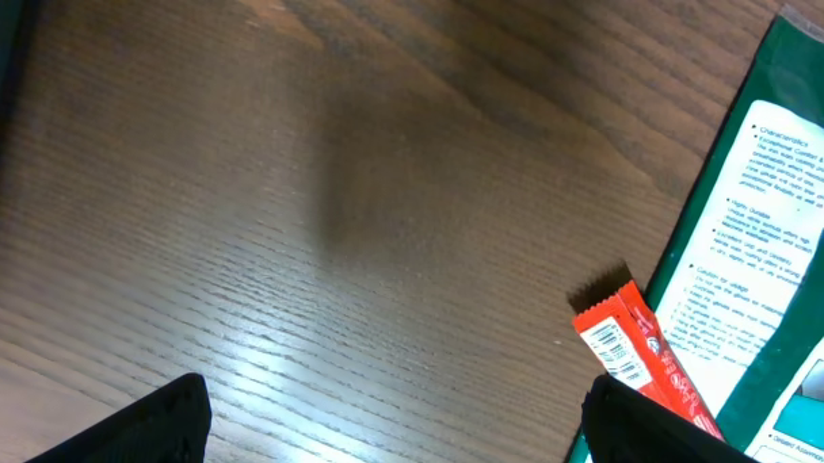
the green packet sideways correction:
15.3 centimeters to the right.
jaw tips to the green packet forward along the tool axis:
9.5 centimeters.
